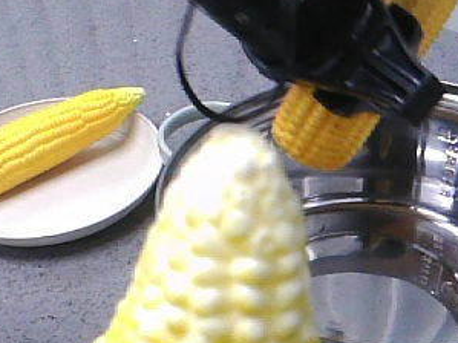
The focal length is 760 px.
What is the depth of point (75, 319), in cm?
52.9
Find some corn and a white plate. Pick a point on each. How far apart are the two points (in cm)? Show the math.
Corn: pixel (2, 160), depth ≈ 62.4 cm
White plate: pixel (86, 192), depth ≈ 64.0 cm
Difference in the image plane ≈ 7.1 cm
Depth difference = 64.0 - 62.4 = 1.6 cm
Straight-line distance = sqrt(difference in the image plane^2 + depth difference^2) = sqrt(7.1^2 + 1.6^2) = 7.3 cm
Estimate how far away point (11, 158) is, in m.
0.626
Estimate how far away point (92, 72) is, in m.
0.798
